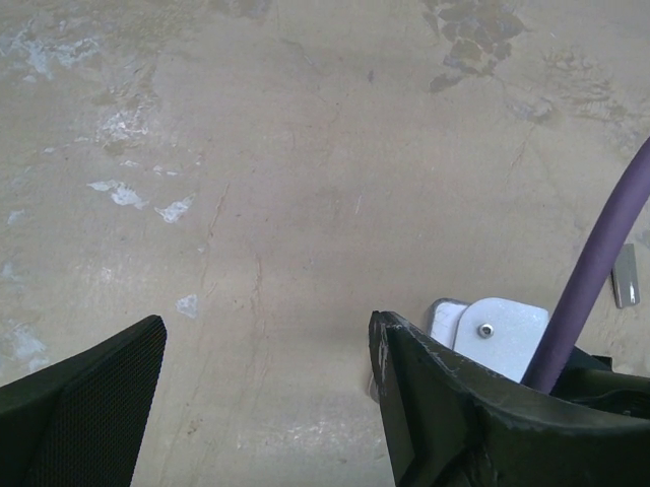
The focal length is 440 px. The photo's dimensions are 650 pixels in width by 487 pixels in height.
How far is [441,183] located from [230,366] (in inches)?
8.85

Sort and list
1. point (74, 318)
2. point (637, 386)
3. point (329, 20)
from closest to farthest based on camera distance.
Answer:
point (637, 386), point (74, 318), point (329, 20)

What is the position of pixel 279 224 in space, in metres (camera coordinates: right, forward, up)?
(-0.035, 0.333, 0.014)

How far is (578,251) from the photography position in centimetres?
40.0

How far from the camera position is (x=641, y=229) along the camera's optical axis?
420mm

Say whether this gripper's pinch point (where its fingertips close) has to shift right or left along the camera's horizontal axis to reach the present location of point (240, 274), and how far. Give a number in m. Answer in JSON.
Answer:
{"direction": "left", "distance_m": 0.046}

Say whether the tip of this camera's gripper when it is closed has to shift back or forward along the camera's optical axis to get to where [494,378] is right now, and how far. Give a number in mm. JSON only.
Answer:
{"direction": "back", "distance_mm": 54}

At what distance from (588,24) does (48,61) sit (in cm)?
46.9

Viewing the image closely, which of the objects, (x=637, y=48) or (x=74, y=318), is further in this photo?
(x=637, y=48)

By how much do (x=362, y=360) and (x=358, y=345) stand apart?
1.2 cm

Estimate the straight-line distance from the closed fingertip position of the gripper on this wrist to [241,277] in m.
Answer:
0.18

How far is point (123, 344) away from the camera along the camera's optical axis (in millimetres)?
110

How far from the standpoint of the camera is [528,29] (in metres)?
0.41

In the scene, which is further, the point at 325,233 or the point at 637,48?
the point at 637,48

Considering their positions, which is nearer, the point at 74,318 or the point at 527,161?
the point at 74,318

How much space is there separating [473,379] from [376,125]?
0.30 meters

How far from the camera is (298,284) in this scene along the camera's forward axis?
13.09 inches

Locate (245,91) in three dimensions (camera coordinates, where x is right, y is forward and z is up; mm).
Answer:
(-62, 335, 117)

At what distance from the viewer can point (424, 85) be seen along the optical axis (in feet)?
1.23

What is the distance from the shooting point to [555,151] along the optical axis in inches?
15.86

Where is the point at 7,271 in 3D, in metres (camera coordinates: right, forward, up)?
(-0.217, 0.281, -0.019)

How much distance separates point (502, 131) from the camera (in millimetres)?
391

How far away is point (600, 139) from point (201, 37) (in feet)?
1.20

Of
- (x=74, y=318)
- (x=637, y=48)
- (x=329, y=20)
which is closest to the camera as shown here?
(x=74, y=318)

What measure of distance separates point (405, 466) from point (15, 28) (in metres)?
0.37

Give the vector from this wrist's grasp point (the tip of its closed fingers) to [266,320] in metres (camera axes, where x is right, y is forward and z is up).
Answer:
(-0.026, 0.177, -0.032)

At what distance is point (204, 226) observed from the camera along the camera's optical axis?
0.32m
